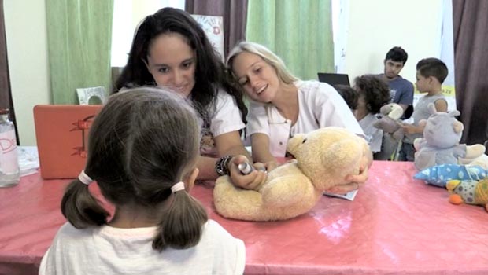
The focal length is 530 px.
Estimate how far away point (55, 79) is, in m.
2.907
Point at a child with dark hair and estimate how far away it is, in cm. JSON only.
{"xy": [421, 110], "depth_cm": 294.5}
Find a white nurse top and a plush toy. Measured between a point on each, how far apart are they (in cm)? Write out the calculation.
White nurse top: at (309, 116), depth: about 184.8 cm
Plush toy: at (295, 177), depth: about 132.1 cm
Difference in the image plane: about 19.9 cm
Depth difference = 184.8 - 132.1 = 52.7 cm
Total distance = sqrt(difference in the image plane^2 + depth difference^2) = sqrt(19.9^2 + 52.7^2) = 56.3 cm
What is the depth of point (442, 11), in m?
3.378
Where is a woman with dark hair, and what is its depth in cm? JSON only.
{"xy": [196, 82], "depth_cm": 173.7}
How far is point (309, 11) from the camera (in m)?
3.352
